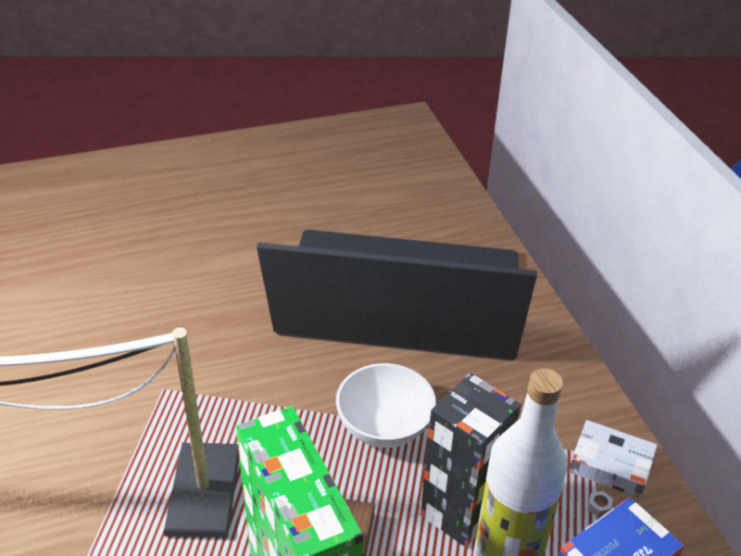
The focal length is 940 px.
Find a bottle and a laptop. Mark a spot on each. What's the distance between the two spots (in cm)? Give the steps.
Bottle: pixel (524, 477), depth ≈ 90.0 cm
Laptop: pixel (398, 293), depth ≈ 118.1 cm
Offset across the image ≈ 20.6 cm
Depth offset = 118.1 − 90.0 = 28.1 cm
Straight-line distance = √(offset across the image² + depth offset²) = √(20.6² + 28.1²) = 34.8 cm
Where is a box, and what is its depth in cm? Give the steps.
Location: (613, 459)
Edge pixels: (577, 446), (649, 471)
Size in pixels = √((649 − 577)² + (471 − 446)²) = 76 px
Actual size ≈ 8.8 cm
Distance from the camera = focal length × actual size ÷ size in pixels = 940 × 8.8 ÷ 76 = 108.8 cm
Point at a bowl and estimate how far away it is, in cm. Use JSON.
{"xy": [385, 404], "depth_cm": 121.7}
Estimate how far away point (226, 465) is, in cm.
112.6
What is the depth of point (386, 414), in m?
1.21
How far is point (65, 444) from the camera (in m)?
1.17
